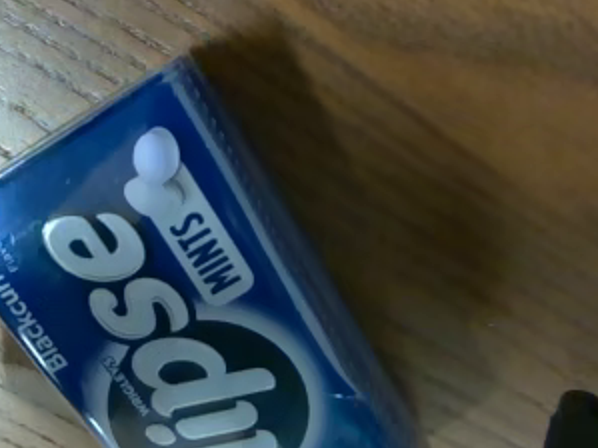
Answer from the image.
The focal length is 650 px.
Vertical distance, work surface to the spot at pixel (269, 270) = 22 mm
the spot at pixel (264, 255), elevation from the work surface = 22 mm
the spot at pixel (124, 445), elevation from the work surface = 23 mm
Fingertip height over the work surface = 16 mm
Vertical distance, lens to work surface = 98 mm
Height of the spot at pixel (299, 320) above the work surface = 22 mm
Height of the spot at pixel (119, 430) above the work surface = 23 mm
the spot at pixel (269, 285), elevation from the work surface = 22 mm
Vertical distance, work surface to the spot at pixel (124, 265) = 23 mm
